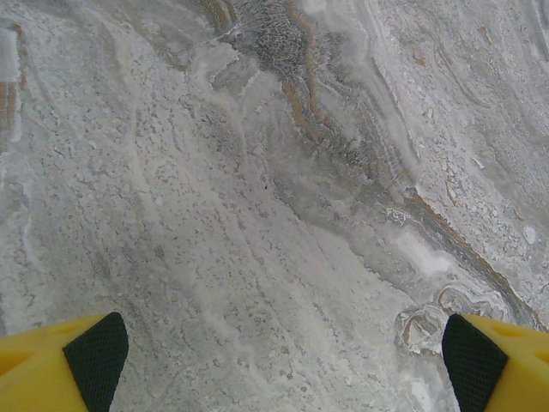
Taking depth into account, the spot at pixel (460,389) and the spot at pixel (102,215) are 12.2 cm apart.
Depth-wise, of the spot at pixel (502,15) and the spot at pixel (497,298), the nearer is the spot at pixel (497,298).
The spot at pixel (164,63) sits 13.6 cm from the camera.
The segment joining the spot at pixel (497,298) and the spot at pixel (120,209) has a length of 19.1 cm.
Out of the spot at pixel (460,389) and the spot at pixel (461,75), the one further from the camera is the spot at pixel (461,75).
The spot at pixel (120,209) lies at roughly 12.2 cm from the camera.
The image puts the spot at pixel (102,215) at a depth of 11.9 cm.
